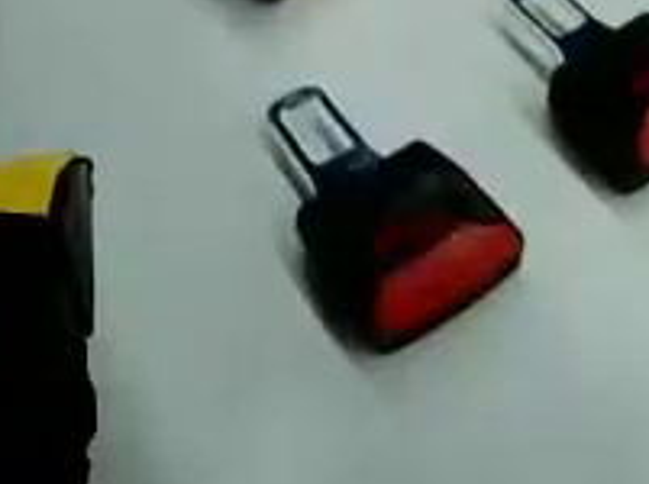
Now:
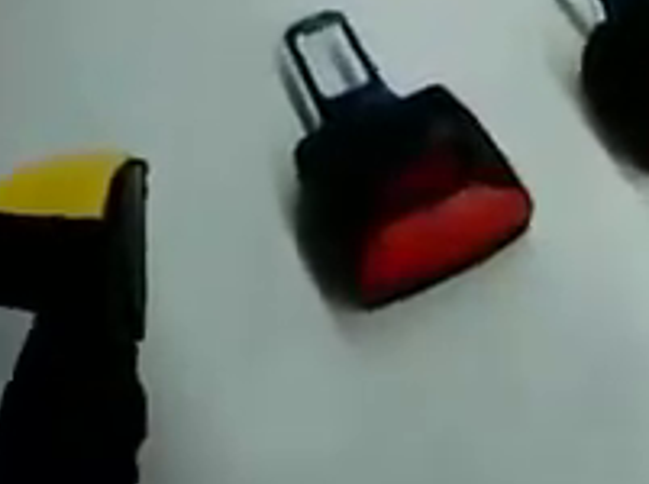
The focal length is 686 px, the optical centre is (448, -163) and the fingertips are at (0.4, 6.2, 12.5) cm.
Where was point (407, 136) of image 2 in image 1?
[397, 191]
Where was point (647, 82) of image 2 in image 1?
[611, 113]
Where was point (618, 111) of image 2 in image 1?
[588, 143]
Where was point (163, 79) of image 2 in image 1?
[157, 164]
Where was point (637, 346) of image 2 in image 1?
[639, 354]
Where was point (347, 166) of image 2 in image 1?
[344, 225]
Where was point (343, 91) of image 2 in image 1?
[331, 158]
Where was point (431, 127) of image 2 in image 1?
[417, 180]
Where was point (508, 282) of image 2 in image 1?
[509, 312]
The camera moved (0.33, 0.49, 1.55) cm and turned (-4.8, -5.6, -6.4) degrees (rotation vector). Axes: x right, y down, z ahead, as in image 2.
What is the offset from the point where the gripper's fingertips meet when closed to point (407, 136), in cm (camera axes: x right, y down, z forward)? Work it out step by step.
Match in image 1: (397, 191)
Lens distortion: too large to triangulate
Depth by eye: about 16.0 cm
Right of the camera: about -1.0 cm
Down from the camera: about 7.5 cm
From the fingertips = (right, down, depth) - fingertips = (-1.0, 7.5, 16.0) - (0.4, 6.2, 12.5) = (-1.4, 1.3, 3.5) cm
Between the fingers? no
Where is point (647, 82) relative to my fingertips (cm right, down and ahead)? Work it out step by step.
Match in image 1: (611, 113)
Lens distortion: too large to triangulate
Depth by eye: about 17.8 cm
Right of the camera: about 5.6 cm
Down from the camera: about 6.9 cm
From the fingertips = (right, down, depth) - fingertips = (5.6, 6.9, 17.8) - (0.4, 6.2, 12.5) = (5.2, 0.7, 5.3) cm
Between the fingers? no
